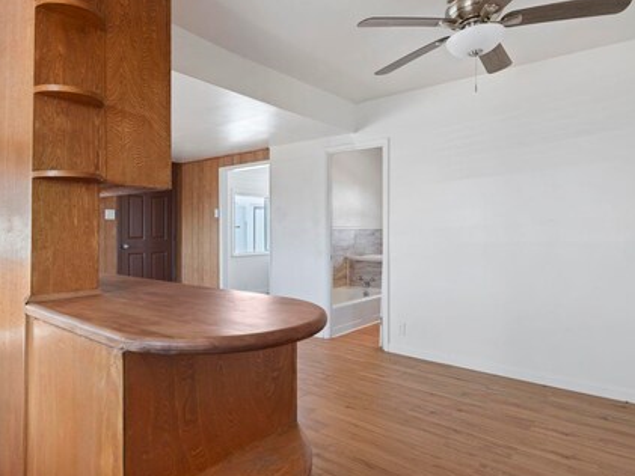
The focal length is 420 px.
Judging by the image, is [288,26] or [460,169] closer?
[288,26]

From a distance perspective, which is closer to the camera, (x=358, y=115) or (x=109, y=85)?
(x=109, y=85)

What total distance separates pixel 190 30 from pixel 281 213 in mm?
2594

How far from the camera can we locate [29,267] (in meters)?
1.33

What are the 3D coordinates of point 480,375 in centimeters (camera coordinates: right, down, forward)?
(134, 117, 365)

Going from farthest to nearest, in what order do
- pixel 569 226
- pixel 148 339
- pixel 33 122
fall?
pixel 569 226 → pixel 33 122 → pixel 148 339

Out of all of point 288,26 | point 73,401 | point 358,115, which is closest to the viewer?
point 73,401

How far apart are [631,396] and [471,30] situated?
278cm

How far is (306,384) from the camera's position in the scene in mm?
3266

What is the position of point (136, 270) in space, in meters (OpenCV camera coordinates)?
(-2.70, 0.48, 5.86)

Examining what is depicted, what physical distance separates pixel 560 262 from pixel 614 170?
733mm

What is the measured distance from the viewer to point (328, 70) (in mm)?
3518

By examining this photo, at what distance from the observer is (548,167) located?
11.6 ft

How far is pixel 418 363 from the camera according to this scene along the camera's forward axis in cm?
392

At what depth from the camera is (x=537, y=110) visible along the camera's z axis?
3.57 meters

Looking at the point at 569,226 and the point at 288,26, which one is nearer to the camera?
the point at 288,26

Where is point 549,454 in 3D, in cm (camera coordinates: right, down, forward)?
(124, 119, 239)

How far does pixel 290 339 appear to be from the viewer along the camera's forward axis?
102 cm

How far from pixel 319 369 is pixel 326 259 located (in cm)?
137

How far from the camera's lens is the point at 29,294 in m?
1.32

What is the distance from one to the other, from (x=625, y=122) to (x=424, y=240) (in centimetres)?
164

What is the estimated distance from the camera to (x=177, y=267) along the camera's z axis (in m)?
6.34

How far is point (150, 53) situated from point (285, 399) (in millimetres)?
1481
